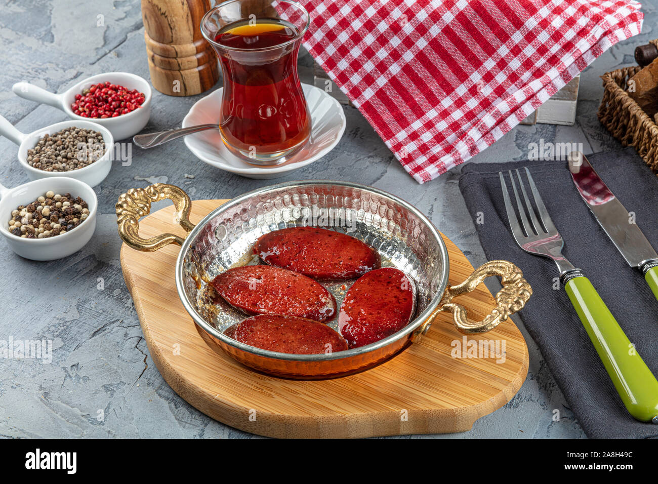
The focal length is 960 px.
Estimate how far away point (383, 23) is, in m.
0.63
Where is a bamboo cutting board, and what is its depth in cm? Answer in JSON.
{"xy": [325, 401], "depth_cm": 47.2}
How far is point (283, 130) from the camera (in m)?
0.59
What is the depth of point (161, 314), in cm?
51.2
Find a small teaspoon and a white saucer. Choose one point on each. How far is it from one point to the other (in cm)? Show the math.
Small teaspoon: pixel (168, 135), depth ~ 59.9 cm
White saucer: pixel (234, 164), depth ~ 60.4 cm
Offset in the image plane ~ 4.4 cm
Depth offset = 60.4 - 59.9 = 0.5 cm
Total distance = sqrt(offset in the image plane**2 + depth offset**2) = sqrt(4.4**2 + 0.5**2) = 4.4 cm
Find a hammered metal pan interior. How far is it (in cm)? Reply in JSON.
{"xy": [324, 212], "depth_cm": 55.6}
